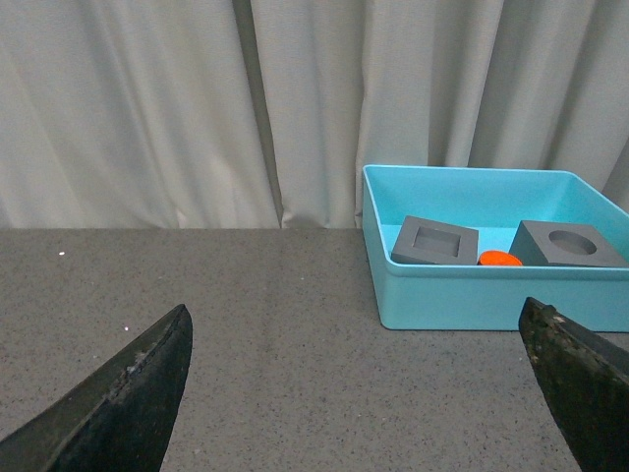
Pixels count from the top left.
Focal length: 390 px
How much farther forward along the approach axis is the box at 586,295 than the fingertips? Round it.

Roughly 25 cm.

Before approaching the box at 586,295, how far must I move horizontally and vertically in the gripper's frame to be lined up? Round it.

Right: 28 cm, down: 19 cm.

